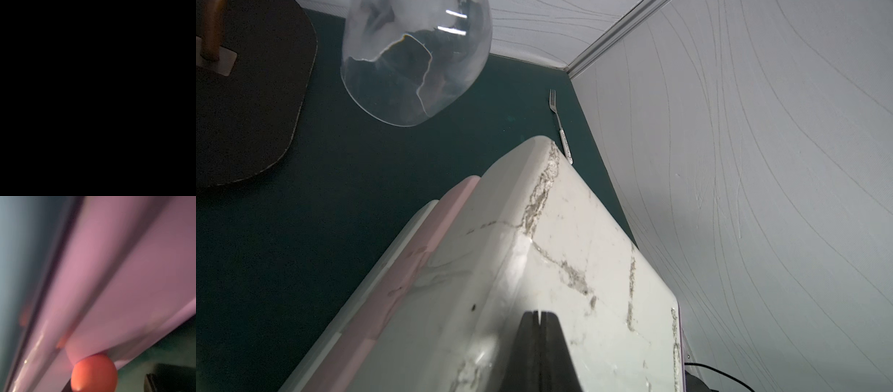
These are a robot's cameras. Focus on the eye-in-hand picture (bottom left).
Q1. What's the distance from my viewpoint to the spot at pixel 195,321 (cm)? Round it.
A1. About 8 centimeters

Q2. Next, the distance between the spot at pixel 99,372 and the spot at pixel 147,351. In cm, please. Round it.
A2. About 4 centimeters

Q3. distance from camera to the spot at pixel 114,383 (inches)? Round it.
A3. About 3 inches

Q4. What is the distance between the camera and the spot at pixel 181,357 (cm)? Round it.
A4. About 8 centimeters

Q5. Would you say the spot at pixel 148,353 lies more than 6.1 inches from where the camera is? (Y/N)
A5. N

